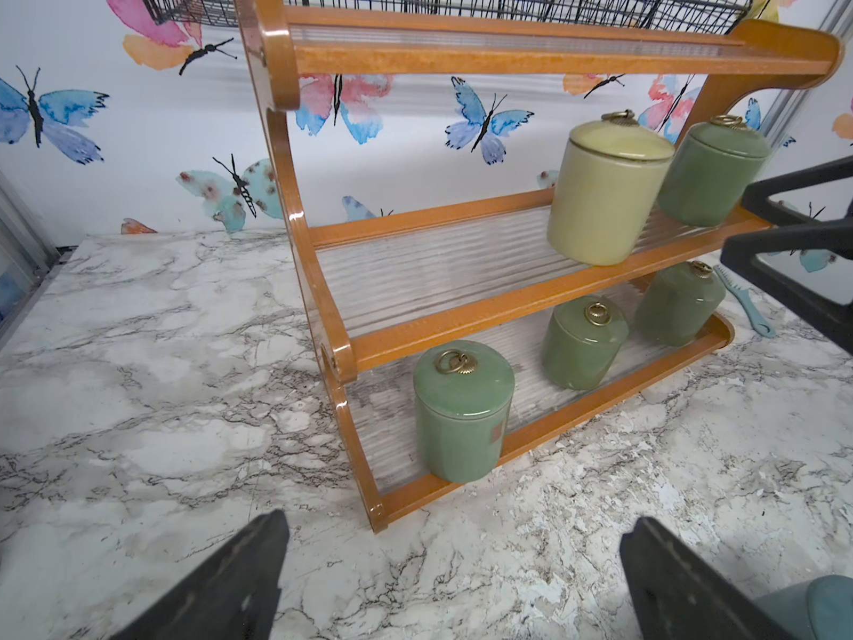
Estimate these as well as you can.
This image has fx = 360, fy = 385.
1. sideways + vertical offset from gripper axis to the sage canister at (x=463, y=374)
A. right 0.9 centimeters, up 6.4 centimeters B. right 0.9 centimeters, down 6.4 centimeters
B
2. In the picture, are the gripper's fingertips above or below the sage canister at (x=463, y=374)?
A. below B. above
A
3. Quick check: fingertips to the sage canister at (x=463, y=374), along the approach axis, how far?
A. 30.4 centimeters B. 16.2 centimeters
B
